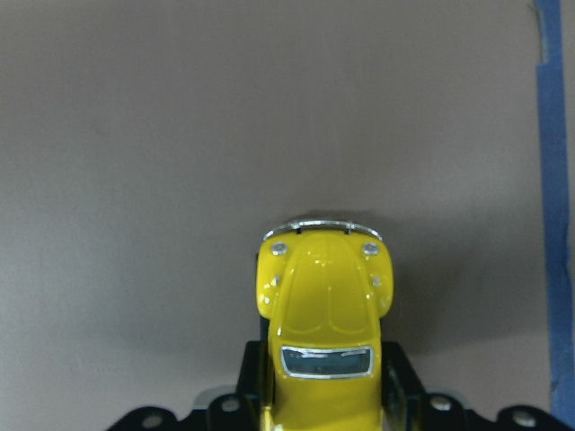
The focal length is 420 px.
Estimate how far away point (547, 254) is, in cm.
16.3
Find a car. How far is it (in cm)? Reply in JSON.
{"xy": [324, 280], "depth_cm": 14.7}
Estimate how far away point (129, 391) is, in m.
0.17
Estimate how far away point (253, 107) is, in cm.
15.4
